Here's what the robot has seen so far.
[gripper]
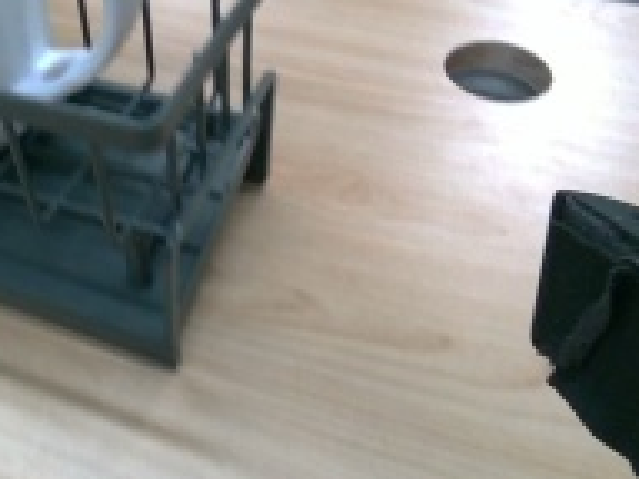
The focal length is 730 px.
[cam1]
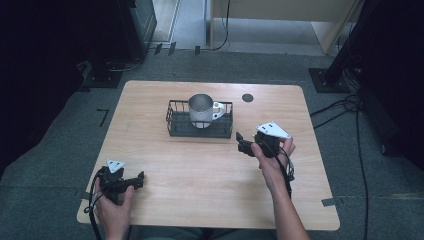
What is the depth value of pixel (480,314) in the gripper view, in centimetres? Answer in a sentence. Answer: Its depth is about 26.8 centimeters.
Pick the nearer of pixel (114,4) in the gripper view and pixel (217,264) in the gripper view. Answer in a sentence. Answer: Pretty sure it's pixel (114,4) in the gripper view.
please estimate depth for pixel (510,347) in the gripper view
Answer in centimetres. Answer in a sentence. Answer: The camera is 26.0 centimeters from pixel (510,347) in the gripper view.
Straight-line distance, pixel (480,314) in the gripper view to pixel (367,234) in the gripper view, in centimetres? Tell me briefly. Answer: Estimated: 5.1 centimeters.
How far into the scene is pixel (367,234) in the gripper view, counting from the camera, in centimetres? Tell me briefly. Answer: Roughly 28.9 centimeters.
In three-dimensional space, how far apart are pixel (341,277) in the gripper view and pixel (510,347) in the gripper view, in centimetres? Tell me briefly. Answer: Close to 6.1 centimeters.
